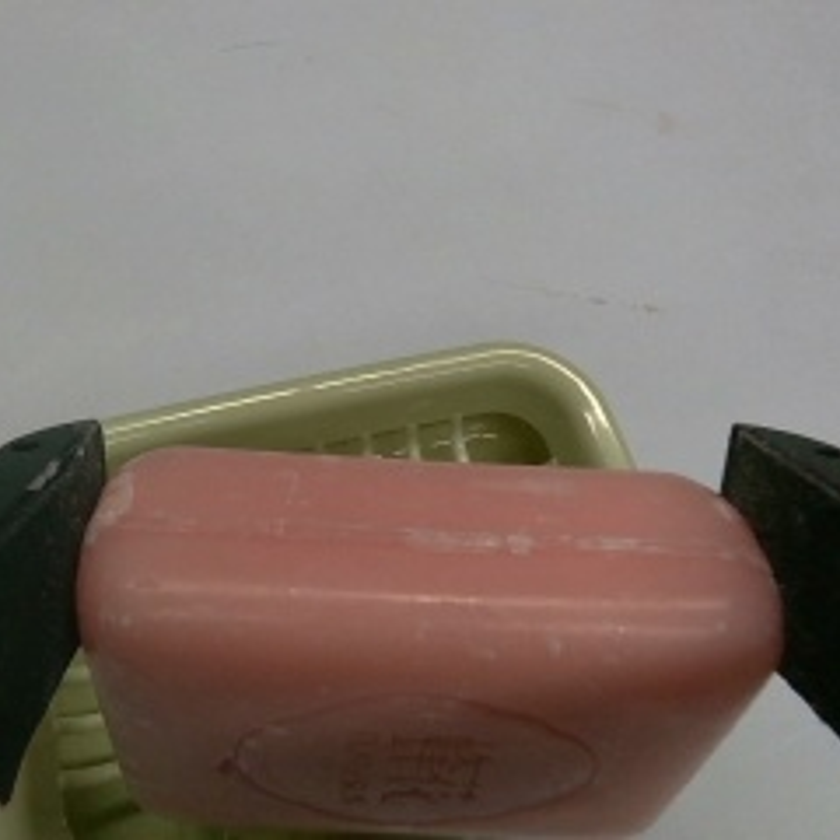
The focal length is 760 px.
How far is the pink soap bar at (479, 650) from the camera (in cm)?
7.5
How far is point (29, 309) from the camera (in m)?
0.193
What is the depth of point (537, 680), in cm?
7.2
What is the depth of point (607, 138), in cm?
22.5
